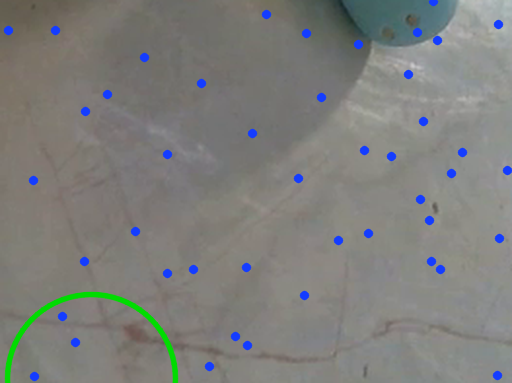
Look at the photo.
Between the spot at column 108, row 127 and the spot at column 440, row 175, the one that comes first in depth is the spot at column 108, row 127.
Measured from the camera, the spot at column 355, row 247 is 10.0 cm away.
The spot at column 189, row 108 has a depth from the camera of 8.9 cm.
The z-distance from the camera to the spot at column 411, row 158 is 11.3 cm.
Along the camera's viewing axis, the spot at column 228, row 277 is 8.6 cm out.
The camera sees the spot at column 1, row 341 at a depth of 6.8 cm.
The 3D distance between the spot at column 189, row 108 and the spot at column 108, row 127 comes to 1.2 cm.
